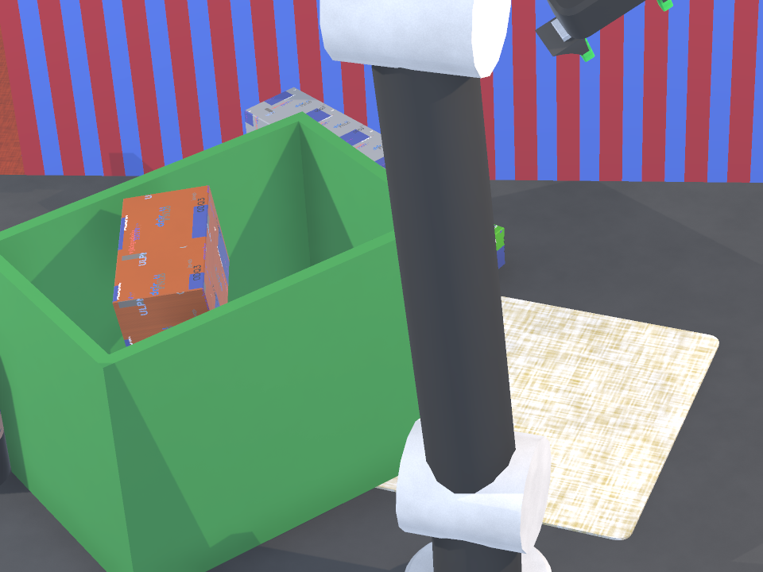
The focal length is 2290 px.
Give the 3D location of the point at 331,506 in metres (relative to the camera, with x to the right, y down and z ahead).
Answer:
(-0.039, 0.171, 1.778)

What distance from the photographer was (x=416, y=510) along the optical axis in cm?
158.6

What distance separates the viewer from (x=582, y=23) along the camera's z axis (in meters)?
1.81

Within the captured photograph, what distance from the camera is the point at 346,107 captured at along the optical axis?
2.40 metres

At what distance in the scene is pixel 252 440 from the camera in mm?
1693

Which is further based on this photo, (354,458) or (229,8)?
(229,8)

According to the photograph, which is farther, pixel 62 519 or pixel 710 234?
pixel 710 234

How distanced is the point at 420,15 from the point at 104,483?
53.6 centimetres

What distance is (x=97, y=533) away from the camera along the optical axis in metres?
1.72

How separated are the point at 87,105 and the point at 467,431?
1.02m

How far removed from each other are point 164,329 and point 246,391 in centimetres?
7.5

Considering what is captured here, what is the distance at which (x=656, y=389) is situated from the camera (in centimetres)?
188.3

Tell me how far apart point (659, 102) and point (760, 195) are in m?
0.27

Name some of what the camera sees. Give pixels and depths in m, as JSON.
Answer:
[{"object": "box", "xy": [168, 261], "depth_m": 1.670}]

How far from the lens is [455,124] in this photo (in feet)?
4.41

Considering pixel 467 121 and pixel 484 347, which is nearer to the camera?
pixel 467 121

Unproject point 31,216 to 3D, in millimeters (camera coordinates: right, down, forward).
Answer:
(-329, -65, 2153)

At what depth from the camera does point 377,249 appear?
5.514ft
